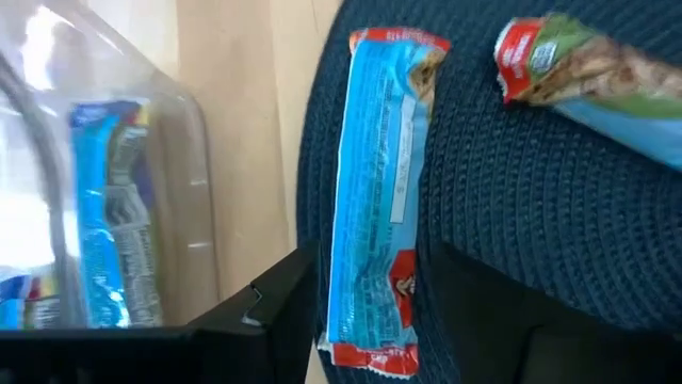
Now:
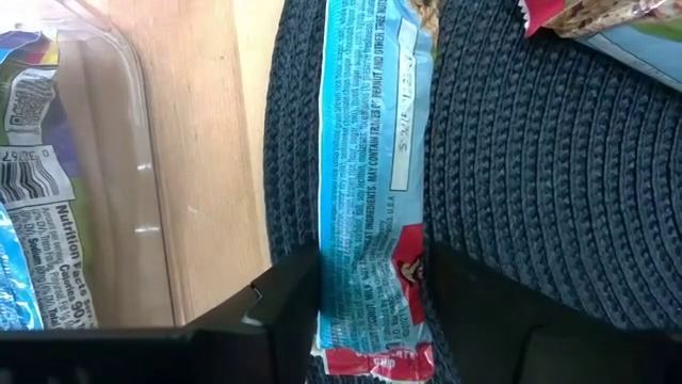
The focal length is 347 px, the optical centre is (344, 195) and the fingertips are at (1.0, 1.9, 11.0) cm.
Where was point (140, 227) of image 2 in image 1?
[191, 243]
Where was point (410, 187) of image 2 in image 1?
[405, 220]
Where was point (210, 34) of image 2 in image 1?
[258, 99]
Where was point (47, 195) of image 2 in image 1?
[133, 222]
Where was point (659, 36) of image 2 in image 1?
[602, 108]
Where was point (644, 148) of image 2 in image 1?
[603, 191]
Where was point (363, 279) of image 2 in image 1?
[365, 289]
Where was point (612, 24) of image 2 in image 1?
[566, 98]
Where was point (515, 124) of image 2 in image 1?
[497, 170]
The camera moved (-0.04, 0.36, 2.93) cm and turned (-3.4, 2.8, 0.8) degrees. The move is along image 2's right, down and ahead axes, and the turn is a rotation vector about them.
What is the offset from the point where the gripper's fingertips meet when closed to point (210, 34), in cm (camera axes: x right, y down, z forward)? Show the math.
Same point in image 1: (258, 99)
Lens distortion: small
With the camera's turn undone = (258, 99) rotated by (3.4, -2.8, -0.8) degrees = (236, 76)
Disparity in y = 76 − 34 = 42 px
Pixels from centre = 76 − 195 = -119 px
Depth = (focal length × move down − pixels from centre × move ahead) ÷ disparity = (347 × 0.36 − (-119) × 2.93) ÷ 42 = (124.92 − (-348.67)) ÷ 42 = 473.59 ÷ 42 = 11.3 cm
Right of the camera = (x − centre x) × depth ÷ focal length = (210 − 344) × 11.3 ÷ 347 = -4.4 cm
Down from the camera = (y − centre y) × depth ÷ focal length = (34 − 195) × 11.3 ÷ 347 = -5.2 cm
Offset = (right, down, depth) − fingertips = (-4.4, -5.2, 11.3) − (1.0, 1.9, 11.0) = (-5.4, -7.1, 0.3) cm
If I closed now, would that point be between the fingertips? no
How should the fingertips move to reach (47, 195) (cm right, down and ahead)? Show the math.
Same point in image 1: (133, 222)
Lens distortion: small
With the camera's turn undone = (133, 222) rotated by (3.4, -2.8, -0.8) degrees = (110, 205)
Disparity in x = 110 − 47 = 63 px
Pixels from centre = 110 − 344 = -234 px
Depth = (focal length × move right − pixels from centre × move ahead) ÷ disparity = (347 × (-0.04) − (-234) × 2.93) ÷ 63 = (-13.88 − (-685.62)) ÷ 63 = 671.74 ÷ 63 = 10.7 cm
Right of the camera = (x − centre x) × depth ÷ focal length = (47 − 344) × 10.7 ÷ 347 = -9.2 cm
Down from the camera = (y − centre y) × depth ÷ focal length = (195 − 195) × 10.7 ÷ 347 = 0.0 cm
Offset = (right, down, depth) − fingertips = (-9.2, 0.0, 10.7) − (1.0, 1.9, 11.0) = (-10.2, -1.9, -0.3) cm
If I closed now, would that point be between the fingertips? no
